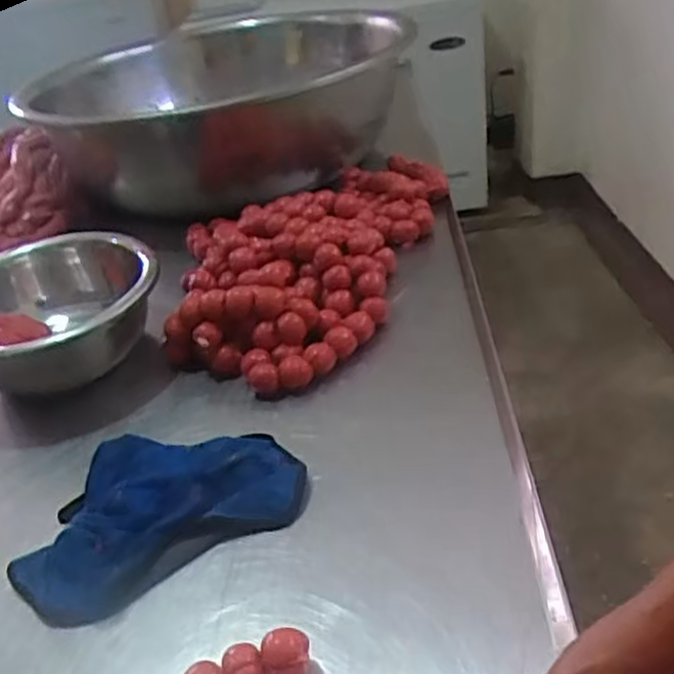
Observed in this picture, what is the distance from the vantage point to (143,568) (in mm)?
606

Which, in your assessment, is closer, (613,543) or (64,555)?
(64,555)

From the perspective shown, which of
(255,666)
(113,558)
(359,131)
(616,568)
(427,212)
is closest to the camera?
(255,666)

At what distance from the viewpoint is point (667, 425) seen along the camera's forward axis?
181.0 centimetres

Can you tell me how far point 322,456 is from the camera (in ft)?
2.349

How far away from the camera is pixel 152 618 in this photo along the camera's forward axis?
578mm

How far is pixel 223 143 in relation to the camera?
106.5 centimetres

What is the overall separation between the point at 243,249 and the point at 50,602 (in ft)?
1.616

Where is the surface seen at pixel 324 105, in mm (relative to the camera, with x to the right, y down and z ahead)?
(-20, -370, 1143)

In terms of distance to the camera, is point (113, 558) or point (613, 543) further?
point (613, 543)

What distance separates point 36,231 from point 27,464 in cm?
57.9

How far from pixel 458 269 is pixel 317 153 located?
372mm

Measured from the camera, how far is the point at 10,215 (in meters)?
1.191

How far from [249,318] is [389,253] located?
26.3 centimetres

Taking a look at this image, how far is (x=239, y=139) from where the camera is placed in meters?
1.101

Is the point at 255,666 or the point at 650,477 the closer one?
the point at 255,666

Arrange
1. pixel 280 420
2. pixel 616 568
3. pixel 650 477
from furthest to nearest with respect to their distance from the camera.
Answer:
1. pixel 650 477
2. pixel 616 568
3. pixel 280 420

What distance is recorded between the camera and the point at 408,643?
0.542 meters

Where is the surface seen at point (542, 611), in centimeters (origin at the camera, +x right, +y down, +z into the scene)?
(16.0, 21.4, 55.8)

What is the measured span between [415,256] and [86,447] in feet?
1.756

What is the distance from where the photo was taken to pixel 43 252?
0.931m

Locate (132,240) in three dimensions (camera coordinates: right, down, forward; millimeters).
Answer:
(-270, -127, 935)
